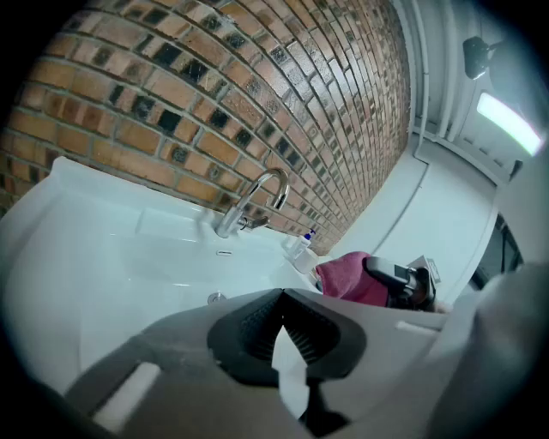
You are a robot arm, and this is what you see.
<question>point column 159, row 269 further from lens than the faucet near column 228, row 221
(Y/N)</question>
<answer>N</answer>
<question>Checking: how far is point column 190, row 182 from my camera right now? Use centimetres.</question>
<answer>31.2 centimetres</answer>
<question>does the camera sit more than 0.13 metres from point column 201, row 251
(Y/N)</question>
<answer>Y</answer>
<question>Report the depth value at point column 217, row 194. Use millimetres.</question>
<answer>379 millimetres</answer>
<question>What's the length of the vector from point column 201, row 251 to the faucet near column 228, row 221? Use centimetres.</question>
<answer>11.6 centimetres</answer>
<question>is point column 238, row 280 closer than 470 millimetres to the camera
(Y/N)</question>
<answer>Y</answer>
